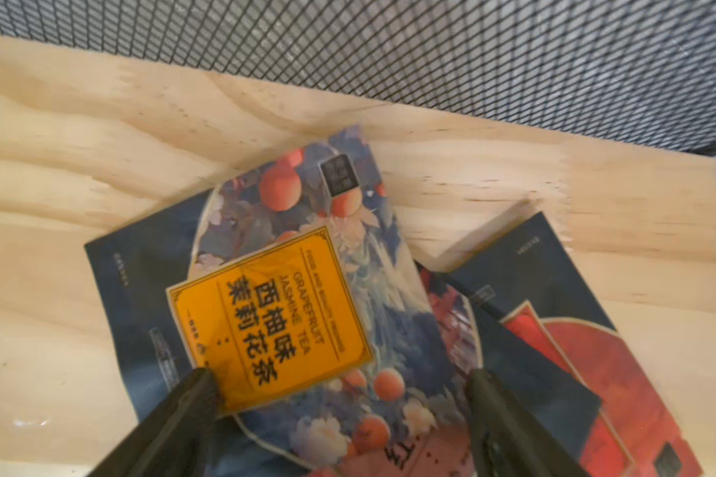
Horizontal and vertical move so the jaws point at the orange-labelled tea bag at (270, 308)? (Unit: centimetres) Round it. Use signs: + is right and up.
-2, 2
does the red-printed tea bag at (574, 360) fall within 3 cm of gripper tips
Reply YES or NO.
NO.
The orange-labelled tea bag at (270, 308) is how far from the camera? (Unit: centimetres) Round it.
10
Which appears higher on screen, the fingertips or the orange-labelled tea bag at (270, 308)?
The orange-labelled tea bag at (270, 308).
